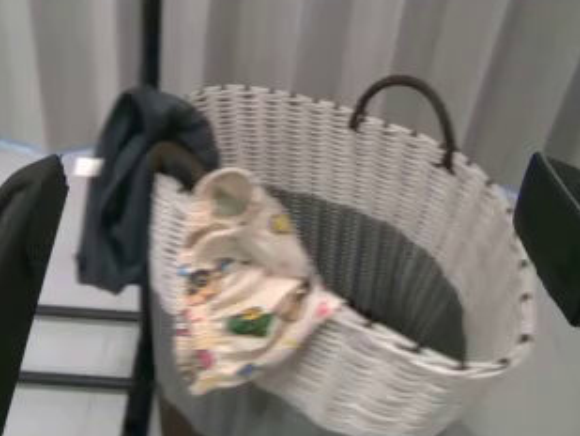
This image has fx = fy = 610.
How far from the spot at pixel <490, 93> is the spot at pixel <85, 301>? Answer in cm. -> 101.4 cm.
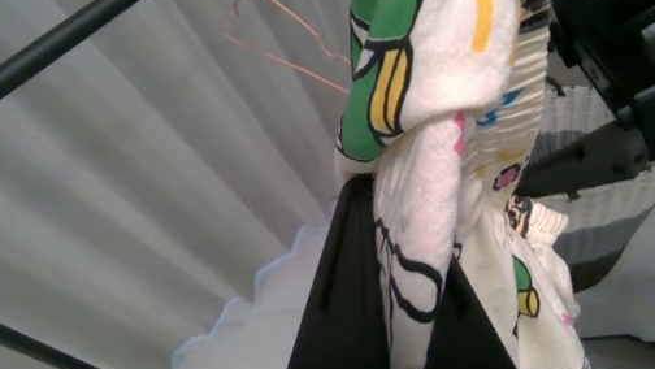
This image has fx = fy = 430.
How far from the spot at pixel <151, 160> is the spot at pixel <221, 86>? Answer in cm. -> 29.0 cm.
